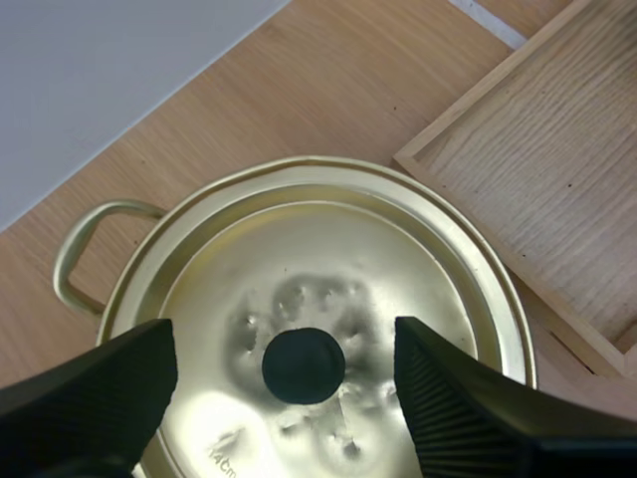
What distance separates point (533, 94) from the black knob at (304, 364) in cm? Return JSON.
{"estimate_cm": 21.9}
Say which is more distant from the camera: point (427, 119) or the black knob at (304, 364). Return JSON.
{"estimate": "point (427, 119)"}
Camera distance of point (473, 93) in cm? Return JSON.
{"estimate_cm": 22.7}
